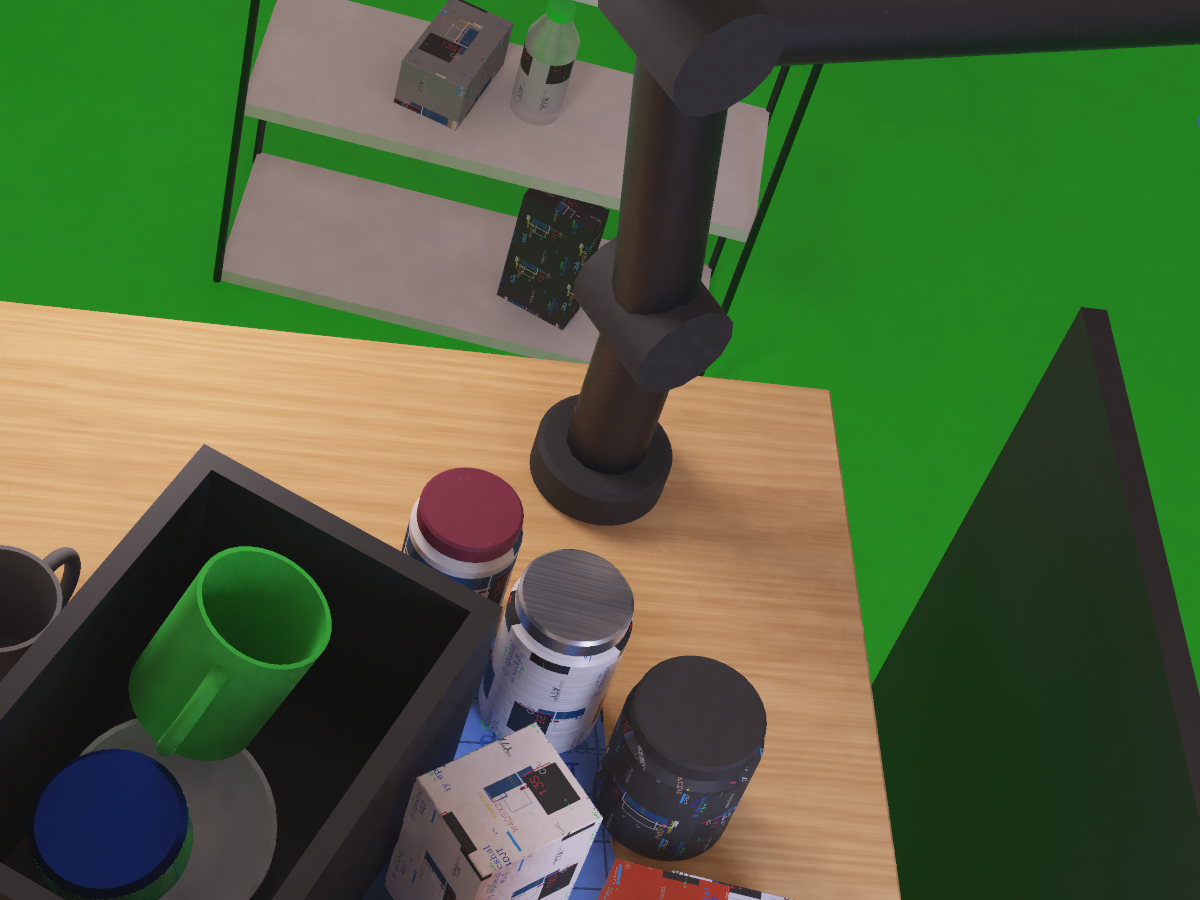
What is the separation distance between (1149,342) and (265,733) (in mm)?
1823

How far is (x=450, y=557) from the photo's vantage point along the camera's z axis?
1461 millimetres

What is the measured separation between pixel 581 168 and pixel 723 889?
59.84 inches

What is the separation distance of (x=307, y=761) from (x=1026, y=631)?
57.8cm

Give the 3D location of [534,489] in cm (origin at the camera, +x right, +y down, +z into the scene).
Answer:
(-4.5, 2.7, 164.3)

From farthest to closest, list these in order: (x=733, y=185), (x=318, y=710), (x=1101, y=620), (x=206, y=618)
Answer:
(x=733, y=185)
(x=1101, y=620)
(x=318, y=710)
(x=206, y=618)

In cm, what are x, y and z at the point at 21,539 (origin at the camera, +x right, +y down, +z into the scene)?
(-37.0, 5.7, 152.7)

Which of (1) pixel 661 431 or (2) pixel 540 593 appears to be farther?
(1) pixel 661 431

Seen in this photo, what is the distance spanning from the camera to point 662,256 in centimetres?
144.3

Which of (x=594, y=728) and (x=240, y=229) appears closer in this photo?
(x=594, y=728)

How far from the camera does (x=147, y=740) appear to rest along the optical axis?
1.36 m

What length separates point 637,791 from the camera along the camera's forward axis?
1.43m

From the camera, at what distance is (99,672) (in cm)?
137.2

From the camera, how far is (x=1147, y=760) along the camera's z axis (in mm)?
1539

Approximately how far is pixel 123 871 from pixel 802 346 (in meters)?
1.74

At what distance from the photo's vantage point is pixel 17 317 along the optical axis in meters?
1.64

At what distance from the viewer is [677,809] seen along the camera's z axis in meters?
1.43

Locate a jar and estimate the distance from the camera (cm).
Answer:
[557,647], 141.7 cm
